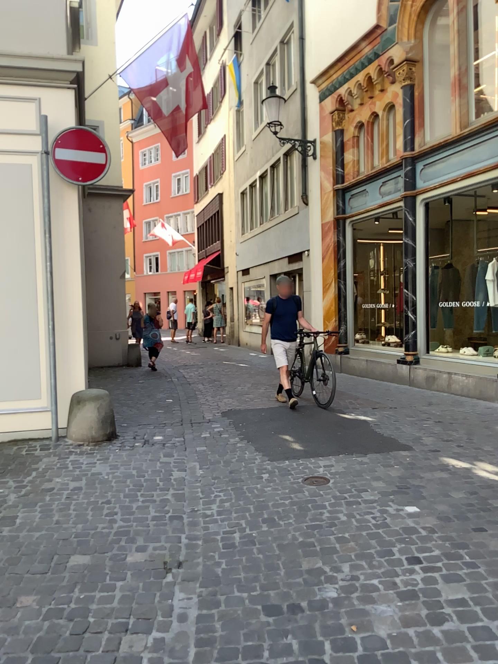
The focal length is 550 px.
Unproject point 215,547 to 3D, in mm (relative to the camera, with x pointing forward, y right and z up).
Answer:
(3037, -192, -1202)

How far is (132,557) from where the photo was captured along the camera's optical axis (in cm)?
293

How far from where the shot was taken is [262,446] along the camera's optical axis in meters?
4.95

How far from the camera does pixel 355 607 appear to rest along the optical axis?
7.90 feet

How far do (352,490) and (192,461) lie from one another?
1429mm

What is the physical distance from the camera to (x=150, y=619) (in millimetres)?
2383

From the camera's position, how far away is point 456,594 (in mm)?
2463

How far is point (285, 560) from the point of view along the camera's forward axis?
9.36 feet

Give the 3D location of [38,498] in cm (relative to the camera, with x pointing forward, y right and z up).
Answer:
(377, -145, -115)

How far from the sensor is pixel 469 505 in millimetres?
3453

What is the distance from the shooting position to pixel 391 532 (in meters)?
3.12

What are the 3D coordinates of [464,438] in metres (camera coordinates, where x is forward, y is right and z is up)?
(4.92, 1.92, -0.97)

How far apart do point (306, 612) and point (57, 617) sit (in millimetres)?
1085

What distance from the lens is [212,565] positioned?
284cm
